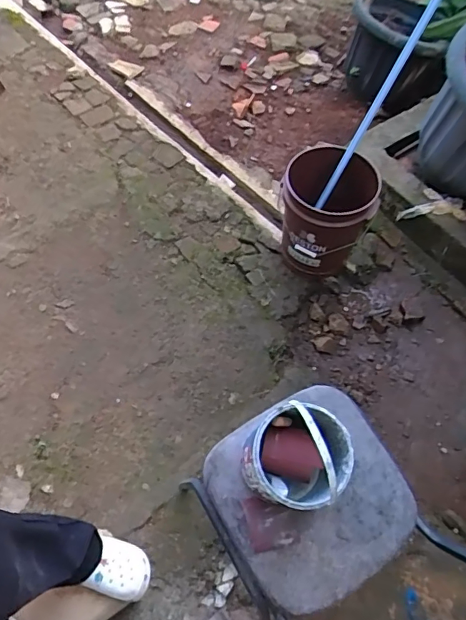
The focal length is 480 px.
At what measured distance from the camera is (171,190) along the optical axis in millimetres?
1973

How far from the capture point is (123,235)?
1861 mm

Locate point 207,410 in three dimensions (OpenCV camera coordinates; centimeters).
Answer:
(-8.1, 32.3, 155.3)

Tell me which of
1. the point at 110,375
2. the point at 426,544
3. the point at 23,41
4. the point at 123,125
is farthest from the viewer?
the point at 23,41

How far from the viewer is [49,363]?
5.352 ft

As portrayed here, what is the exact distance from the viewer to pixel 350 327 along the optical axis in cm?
173.3

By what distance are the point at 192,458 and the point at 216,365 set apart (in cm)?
30.7

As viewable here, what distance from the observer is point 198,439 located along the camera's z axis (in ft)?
4.969

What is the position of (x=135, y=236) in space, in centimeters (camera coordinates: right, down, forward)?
(-37.6, -28.2, 186.1)

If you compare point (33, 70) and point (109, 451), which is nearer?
point (109, 451)

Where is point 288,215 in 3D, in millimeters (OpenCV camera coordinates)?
(179, -304, 1554)

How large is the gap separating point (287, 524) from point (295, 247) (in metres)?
0.945

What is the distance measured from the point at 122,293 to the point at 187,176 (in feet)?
1.994

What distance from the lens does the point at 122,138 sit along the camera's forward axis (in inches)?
83.37

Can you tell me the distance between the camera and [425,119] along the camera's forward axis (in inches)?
76.75

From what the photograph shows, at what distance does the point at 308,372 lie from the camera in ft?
5.422

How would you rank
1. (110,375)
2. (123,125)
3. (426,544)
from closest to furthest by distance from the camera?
1. (426,544)
2. (110,375)
3. (123,125)

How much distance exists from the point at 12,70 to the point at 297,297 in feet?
5.740

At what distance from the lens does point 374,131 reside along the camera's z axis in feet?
6.899

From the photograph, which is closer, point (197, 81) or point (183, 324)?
point (183, 324)

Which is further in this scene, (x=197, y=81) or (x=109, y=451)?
(x=197, y=81)

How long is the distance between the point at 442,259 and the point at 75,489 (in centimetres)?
146.6

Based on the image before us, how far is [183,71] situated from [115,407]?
1.790 metres
